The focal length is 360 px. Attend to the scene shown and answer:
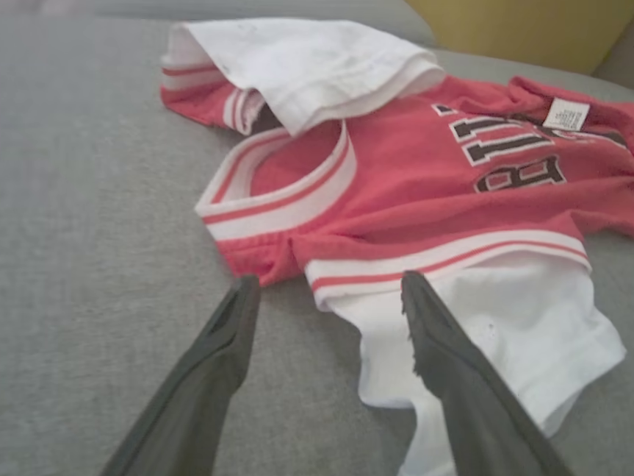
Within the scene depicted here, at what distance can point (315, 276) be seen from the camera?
0.433ft

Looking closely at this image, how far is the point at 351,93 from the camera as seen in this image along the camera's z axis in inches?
7.24

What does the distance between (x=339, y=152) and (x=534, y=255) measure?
10.5 cm

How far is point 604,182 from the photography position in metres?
0.21

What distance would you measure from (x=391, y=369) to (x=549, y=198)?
5.68 inches

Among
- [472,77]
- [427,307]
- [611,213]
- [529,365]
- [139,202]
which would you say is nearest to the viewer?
[427,307]

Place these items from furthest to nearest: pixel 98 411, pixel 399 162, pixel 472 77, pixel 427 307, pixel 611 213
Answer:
pixel 472 77 > pixel 611 213 > pixel 399 162 > pixel 98 411 > pixel 427 307

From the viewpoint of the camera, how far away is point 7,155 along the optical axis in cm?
17.1

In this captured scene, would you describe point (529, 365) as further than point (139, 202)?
No

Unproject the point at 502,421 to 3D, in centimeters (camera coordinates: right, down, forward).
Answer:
(3.2, 3.2, 5.9)

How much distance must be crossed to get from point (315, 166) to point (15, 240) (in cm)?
13.2

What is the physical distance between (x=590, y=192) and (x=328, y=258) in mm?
177

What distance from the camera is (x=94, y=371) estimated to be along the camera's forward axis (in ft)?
0.39

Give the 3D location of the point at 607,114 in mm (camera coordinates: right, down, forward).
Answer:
(226, -96, 267)

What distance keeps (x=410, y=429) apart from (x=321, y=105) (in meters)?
0.14

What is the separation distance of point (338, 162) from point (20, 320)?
0.14 m

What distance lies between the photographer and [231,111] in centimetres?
18.6

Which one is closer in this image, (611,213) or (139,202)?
(139,202)

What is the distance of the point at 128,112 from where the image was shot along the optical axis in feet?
0.69

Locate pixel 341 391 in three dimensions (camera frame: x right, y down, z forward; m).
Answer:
(0.009, 0.058, 0.132)

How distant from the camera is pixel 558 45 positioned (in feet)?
1.98

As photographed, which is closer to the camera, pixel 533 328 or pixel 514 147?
pixel 533 328

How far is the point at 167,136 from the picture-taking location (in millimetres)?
201
